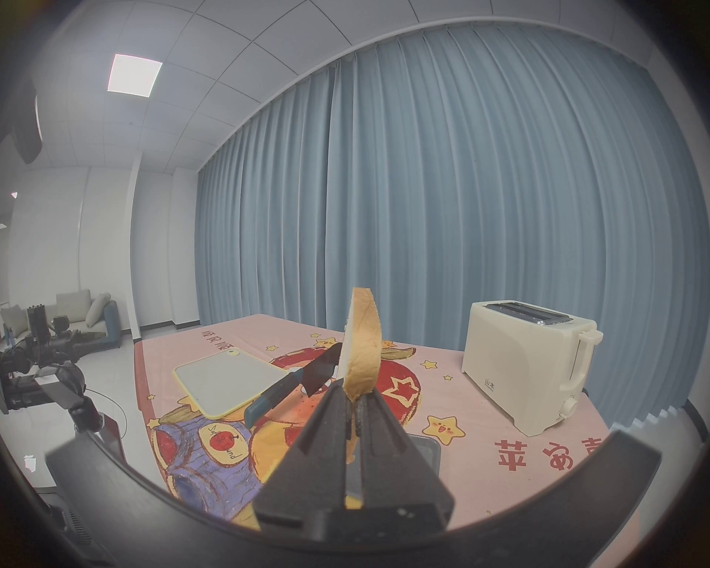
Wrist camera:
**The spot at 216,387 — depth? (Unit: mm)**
Estimated at 299 mm.

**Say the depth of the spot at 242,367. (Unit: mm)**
Depth: 392 mm.

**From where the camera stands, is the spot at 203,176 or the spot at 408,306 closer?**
The closer one is the spot at 408,306.

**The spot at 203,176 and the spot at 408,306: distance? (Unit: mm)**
Just about 3638 mm.

